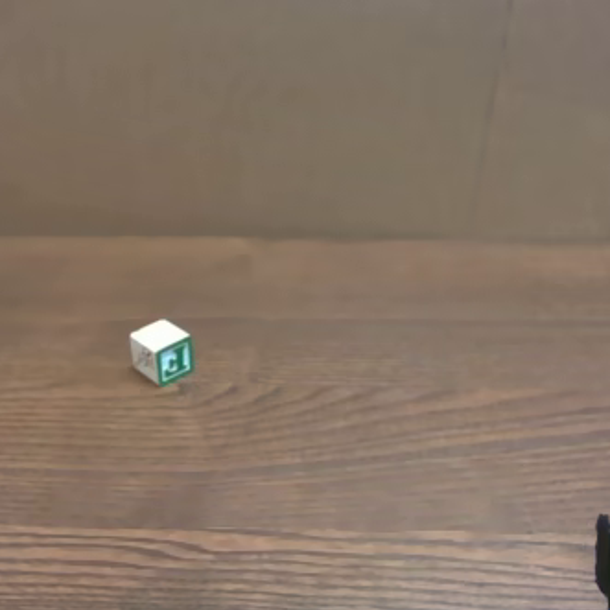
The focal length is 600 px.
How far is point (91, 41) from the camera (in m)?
0.544
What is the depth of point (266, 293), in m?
0.507
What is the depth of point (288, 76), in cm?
54.9
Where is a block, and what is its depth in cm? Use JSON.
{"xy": [163, 358], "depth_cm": 38.9}
